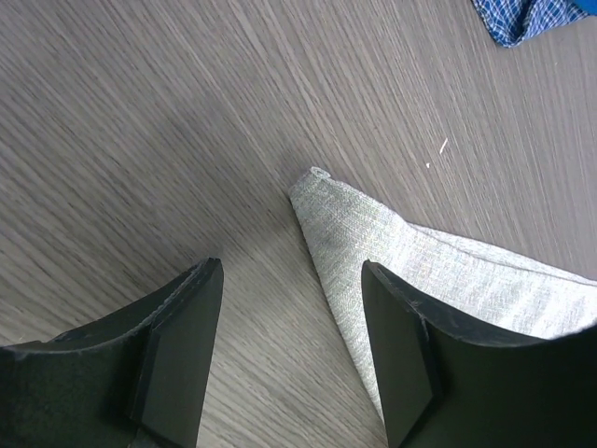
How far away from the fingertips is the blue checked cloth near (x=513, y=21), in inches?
8.8
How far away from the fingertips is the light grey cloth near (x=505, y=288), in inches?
9.1
